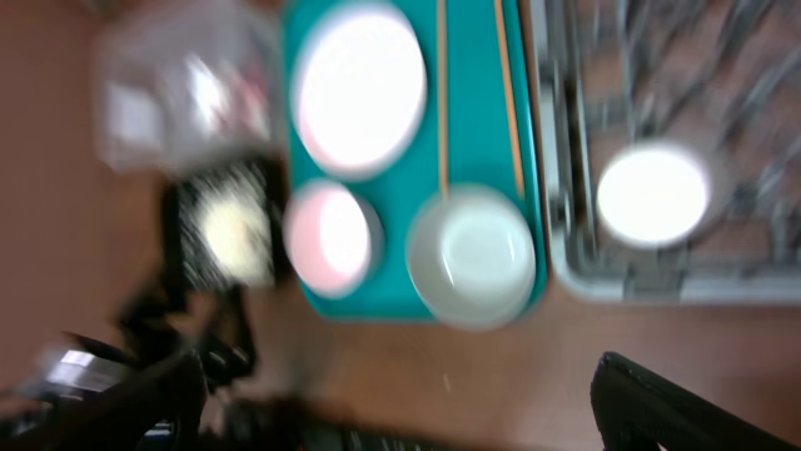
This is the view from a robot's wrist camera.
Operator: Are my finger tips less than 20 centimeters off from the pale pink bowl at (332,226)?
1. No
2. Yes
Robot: 1. No
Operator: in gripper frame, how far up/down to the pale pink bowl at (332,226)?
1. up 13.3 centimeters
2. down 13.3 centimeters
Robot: 2. down 13.3 centimeters
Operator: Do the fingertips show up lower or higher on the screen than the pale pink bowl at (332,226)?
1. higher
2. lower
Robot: 2. lower
